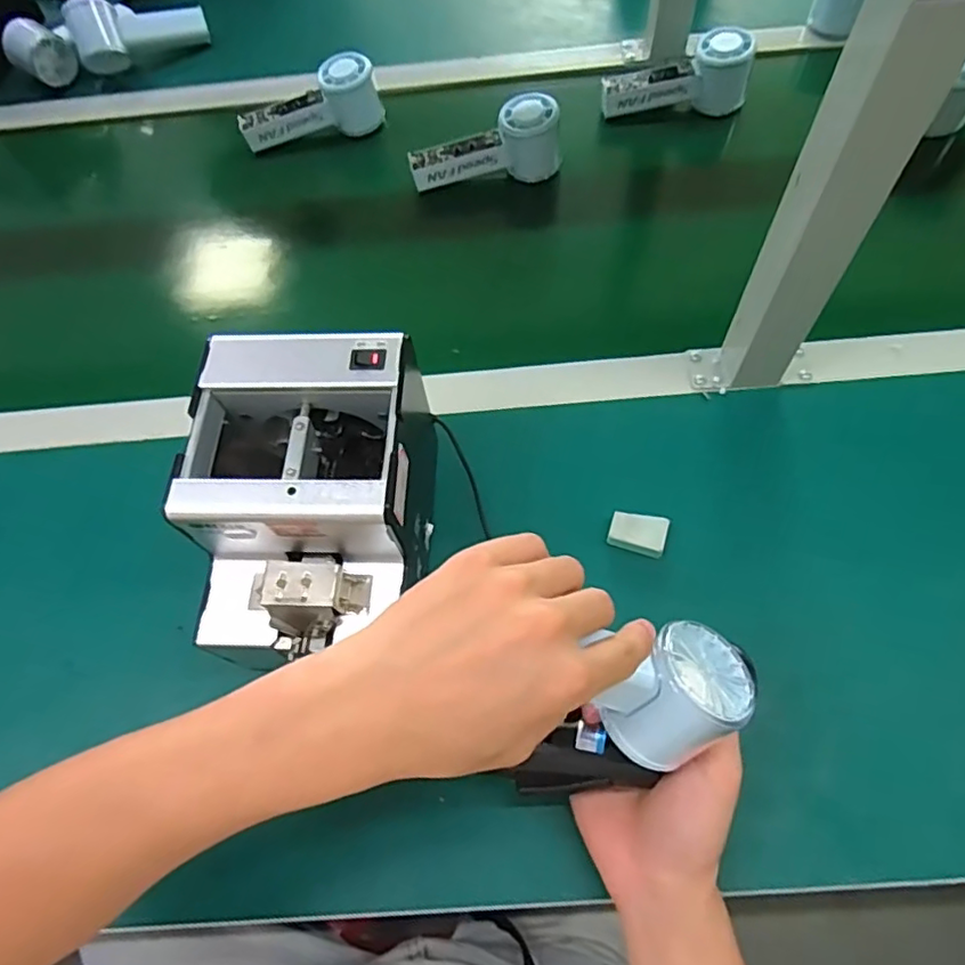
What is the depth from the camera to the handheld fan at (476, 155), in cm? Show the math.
Edges: (408, 153), (559, 142)
Real span across the line of sight ≈ 15.1 cm
Span in pixels = √((559 - 408)² + (153 - 142)²) = 151 px
Focal length ≈ 650 px
Distance from the camera = focal length · real span / span in pixels = 650 · 15.1 / 151 = 65.0 cm
